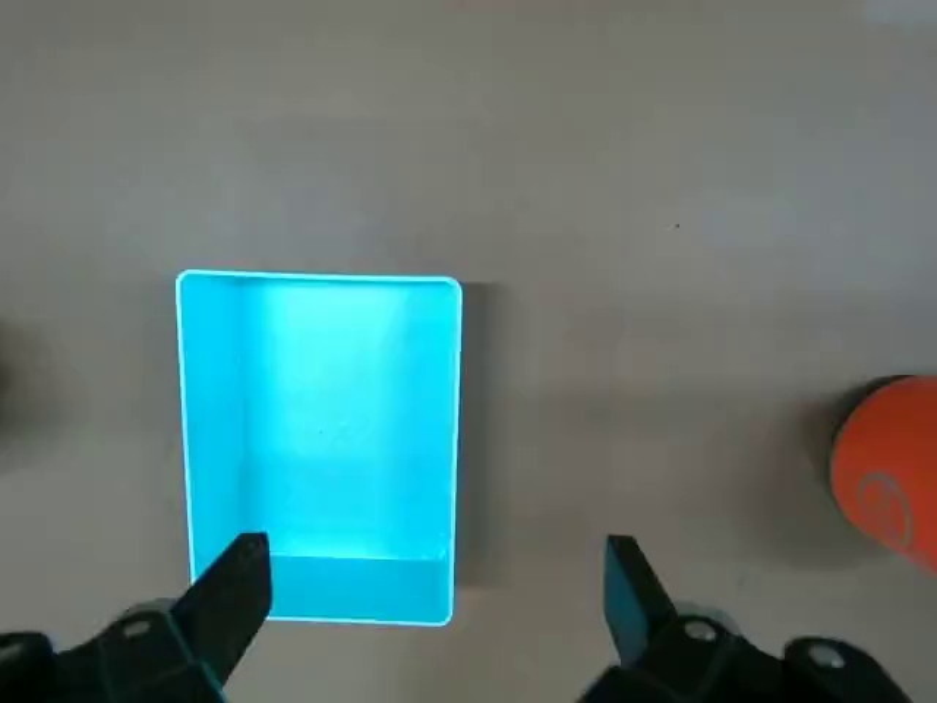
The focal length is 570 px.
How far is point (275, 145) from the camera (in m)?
0.548
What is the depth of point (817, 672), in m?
0.085
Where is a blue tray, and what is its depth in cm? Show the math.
Location: (319, 380)
Opposite edges: (310, 619), (320, 276)
Apparent size = sqrt((320 - 310)**2 + (619 - 276)**2) = 343 px
Physical size ~ 33.0 cm
Distance = focal length * physical size / apparent size = 570 * 33.0 / 343 = 54.8 cm
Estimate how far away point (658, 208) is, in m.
0.557
